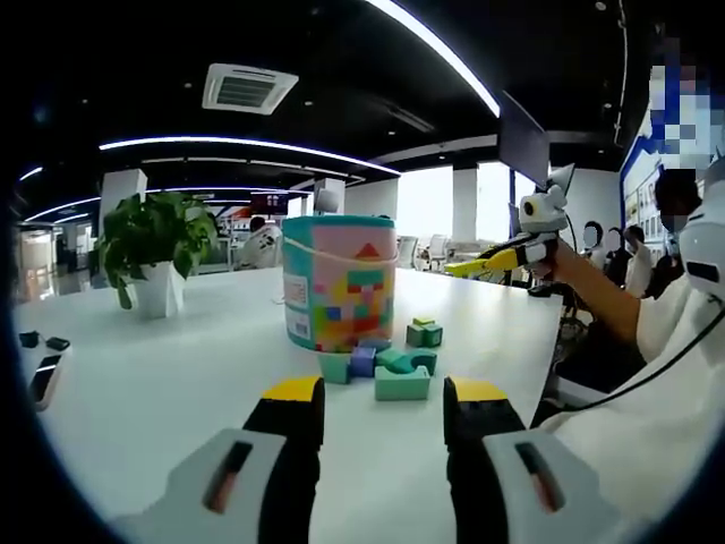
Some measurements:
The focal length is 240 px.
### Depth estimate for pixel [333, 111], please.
The range from the camera to pixel [333, 111] is 9.8 feet.

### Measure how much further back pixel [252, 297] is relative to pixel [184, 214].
Seen from the camera, pixel [252, 297] lies further off than pixel [184, 214] by about 0.7 feet.

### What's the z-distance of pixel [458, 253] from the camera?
The depth of pixel [458, 253] is 14.5 feet.

